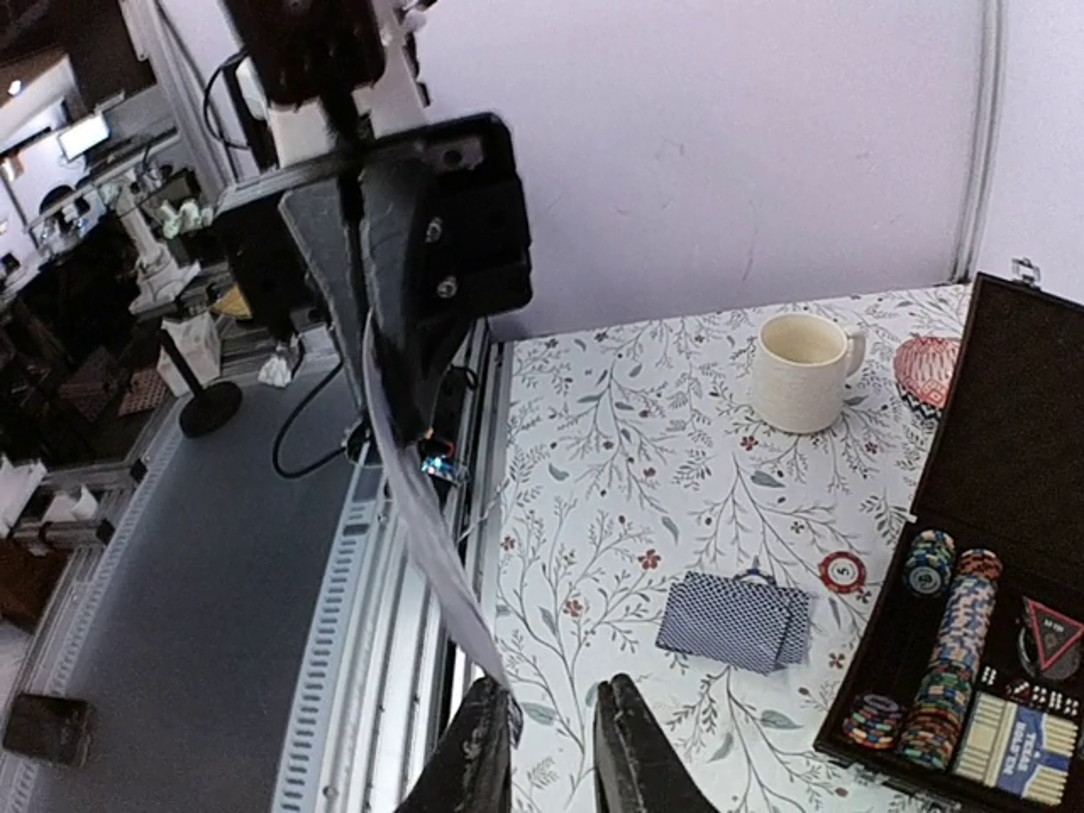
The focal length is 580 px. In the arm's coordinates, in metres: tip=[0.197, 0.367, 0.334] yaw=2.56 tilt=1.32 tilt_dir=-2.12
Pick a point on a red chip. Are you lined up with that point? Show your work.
Red chip: pixel (840, 568)
Spot straight below the gripper: below the image
Gap right in the image: about 0.195 m
Gap up in the image: about 0.194 m
Image right, in the arm's axes = (cos(yaw), sin(yaw)) = (cos(2.56), sin(2.56)) = (-0.836, 0.549)
Image up, in the arm's axes = (-sin(yaw), cos(yaw)) = (-0.549, -0.836)
Move = gap right * image right + gap up * image up = 0.195 * (-0.836, 0.549) + 0.194 * (-0.549, -0.836) = (-0.270, -0.055) m
Target = tip + move = (0.197, 0.367) + (-0.270, -0.055) = (-0.073, 0.312) m
Distance to move = sqrt((-0.270)^2 + (-0.055)^2) = 0.276 m
Lined up (within 0.02 m)? 0.276 >= 0.02, so no
